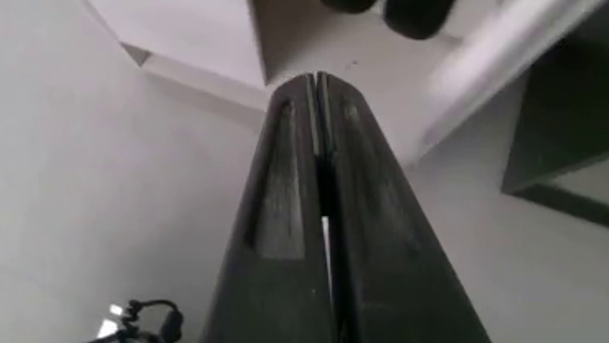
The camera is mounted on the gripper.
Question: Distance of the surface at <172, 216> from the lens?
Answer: approximately 1.108 meters

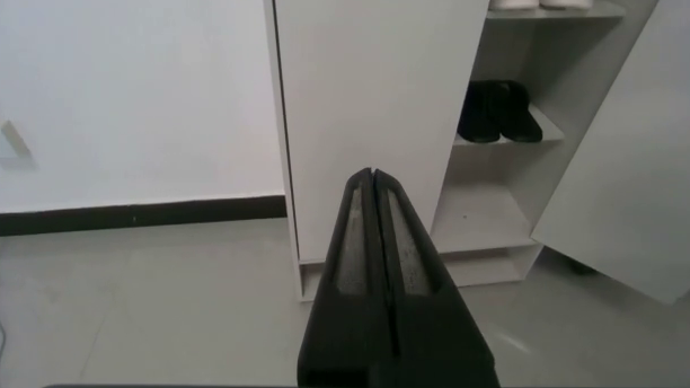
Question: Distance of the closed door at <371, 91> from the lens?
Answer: approximately 0.529 meters

